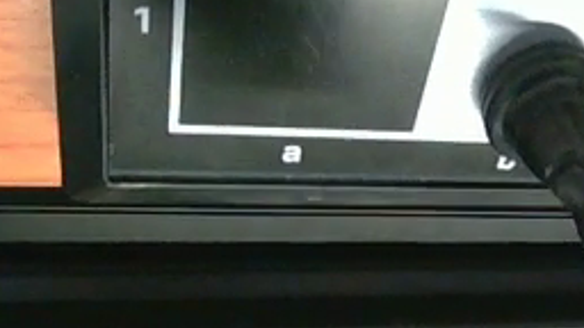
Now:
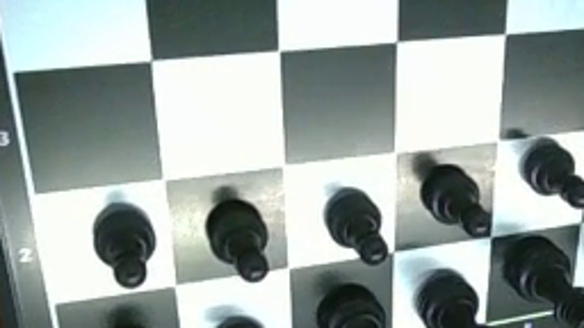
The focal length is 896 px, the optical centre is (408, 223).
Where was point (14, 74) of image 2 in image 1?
out of view
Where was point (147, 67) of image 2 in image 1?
out of view
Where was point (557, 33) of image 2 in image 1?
out of view
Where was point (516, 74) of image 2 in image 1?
out of view
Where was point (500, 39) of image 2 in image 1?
out of view
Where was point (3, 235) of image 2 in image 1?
out of view
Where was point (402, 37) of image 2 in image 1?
out of view
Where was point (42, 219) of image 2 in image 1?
out of view
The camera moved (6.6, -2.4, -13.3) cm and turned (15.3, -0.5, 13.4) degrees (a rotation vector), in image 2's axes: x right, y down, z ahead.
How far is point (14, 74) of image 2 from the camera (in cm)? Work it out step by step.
In image 1: out of view, so can't triangulate
Estimated depth ≈ 20.7 cm
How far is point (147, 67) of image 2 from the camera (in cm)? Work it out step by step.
In image 1: out of view, so can't triangulate
Estimated depth ≈ 21.7 cm
